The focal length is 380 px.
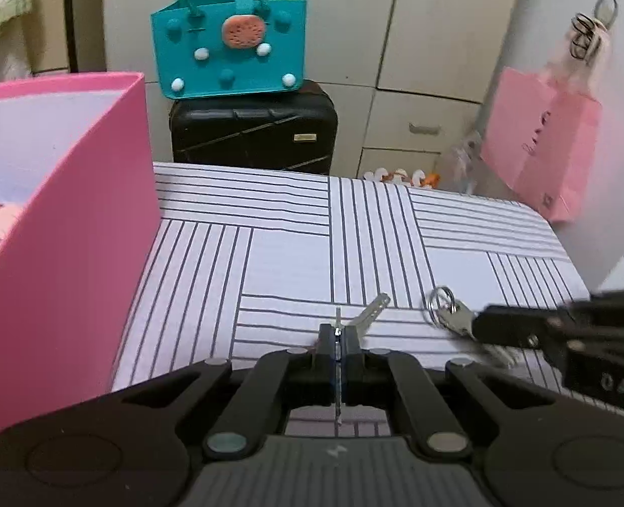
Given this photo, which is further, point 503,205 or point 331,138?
point 331,138

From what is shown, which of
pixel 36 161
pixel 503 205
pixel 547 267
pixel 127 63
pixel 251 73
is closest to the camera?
pixel 36 161

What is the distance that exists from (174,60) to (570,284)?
28.76 inches

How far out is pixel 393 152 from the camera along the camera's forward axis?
3.525ft

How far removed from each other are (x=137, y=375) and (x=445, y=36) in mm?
1003

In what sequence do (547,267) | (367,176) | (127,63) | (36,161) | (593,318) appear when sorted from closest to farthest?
(593,318) < (36,161) < (547,267) < (127,63) < (367,176)

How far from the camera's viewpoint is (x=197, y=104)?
694 mm

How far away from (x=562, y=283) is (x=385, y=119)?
2.727ft

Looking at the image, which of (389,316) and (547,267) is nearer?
(389,316)

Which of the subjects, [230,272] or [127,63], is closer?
[230,272]

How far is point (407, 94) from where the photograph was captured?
0.939m

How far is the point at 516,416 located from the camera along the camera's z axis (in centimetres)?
6.4

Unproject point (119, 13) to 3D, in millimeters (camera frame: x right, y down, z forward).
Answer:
(-461, -555, 662)

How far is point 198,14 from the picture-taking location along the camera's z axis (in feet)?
1.861

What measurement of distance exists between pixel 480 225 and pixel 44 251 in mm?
312

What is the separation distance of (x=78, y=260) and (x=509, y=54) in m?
1.110

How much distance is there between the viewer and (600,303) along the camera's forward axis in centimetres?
15.0

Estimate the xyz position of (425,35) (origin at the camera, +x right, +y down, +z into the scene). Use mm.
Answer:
(284, -560, 817)

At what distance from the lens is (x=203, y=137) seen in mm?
707

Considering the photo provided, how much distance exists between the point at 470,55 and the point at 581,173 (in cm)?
49.1

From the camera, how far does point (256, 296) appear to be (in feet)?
0.733

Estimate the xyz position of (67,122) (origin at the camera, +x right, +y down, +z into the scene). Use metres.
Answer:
(-0.158, -0.082, 0.192)

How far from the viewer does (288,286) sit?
232mm
